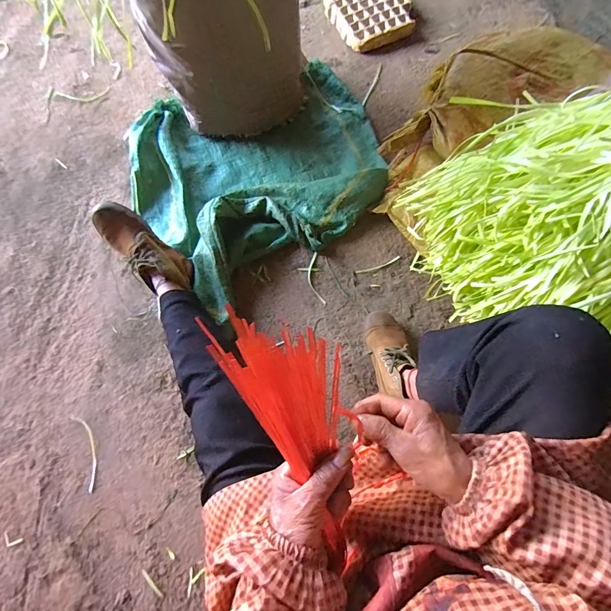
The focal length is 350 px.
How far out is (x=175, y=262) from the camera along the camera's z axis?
0.743 m

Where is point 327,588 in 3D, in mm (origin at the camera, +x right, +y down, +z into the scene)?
(19, 235, 288)

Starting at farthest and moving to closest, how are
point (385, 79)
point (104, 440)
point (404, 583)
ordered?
point (385, 79) → point (104, 440) → point (404, 583)

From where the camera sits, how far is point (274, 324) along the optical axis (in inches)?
30.88

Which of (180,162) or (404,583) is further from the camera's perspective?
(180,162)

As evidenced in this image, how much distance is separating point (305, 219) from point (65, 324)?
59.5 centimetres

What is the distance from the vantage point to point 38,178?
36.44 inches

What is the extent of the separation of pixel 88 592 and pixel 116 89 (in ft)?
3.889

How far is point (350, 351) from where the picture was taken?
0.759m

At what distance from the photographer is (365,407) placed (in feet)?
1.148

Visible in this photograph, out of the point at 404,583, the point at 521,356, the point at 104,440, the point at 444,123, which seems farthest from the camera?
the point at 104,440

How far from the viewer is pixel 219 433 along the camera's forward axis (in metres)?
0.509

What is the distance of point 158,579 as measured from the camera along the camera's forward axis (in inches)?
25.74

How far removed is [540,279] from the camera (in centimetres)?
43.4

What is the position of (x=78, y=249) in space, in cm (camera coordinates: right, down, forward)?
(-54.0, -13.5, 86.5)

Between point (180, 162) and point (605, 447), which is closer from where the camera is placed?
point (605, 447)

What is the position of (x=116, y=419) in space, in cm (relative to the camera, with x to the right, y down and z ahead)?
(-38.9, 23.6, 74.6)

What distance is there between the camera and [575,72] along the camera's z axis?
2.007 ft

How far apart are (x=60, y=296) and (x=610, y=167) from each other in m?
1.035

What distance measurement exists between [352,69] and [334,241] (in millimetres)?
578

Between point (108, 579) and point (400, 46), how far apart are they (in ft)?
4.879

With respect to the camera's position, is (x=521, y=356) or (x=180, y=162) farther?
(x=180, y=162)

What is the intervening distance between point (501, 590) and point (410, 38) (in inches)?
51.10
